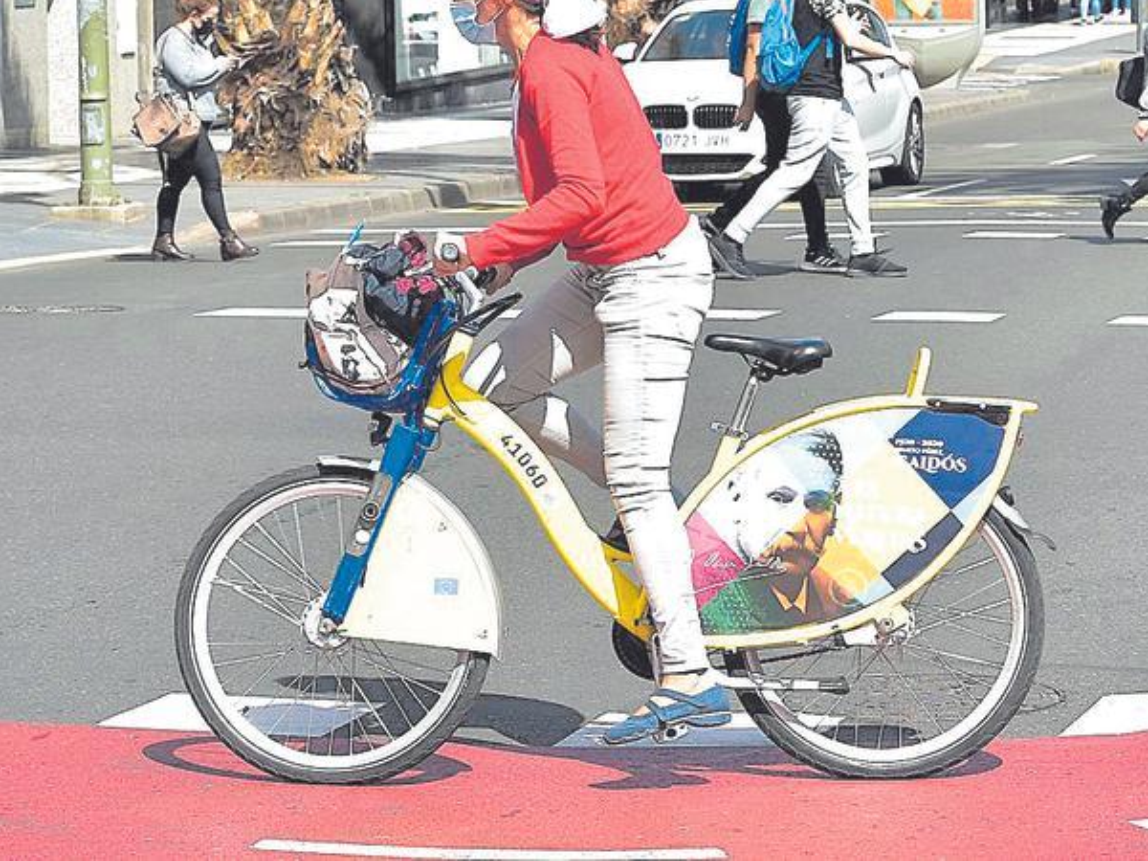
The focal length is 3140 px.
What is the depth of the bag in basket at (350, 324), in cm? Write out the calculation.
Opposite edges: (311, 270), (381, 392)
True size ≈ 29.0 cm
Size in pixels = √((381 - 311)² + (392 - 270)²) = 141 px
Distance from the camera = focal length × true size / size in pixels = 3140 × 29.0 / 141 = 645.8 cm
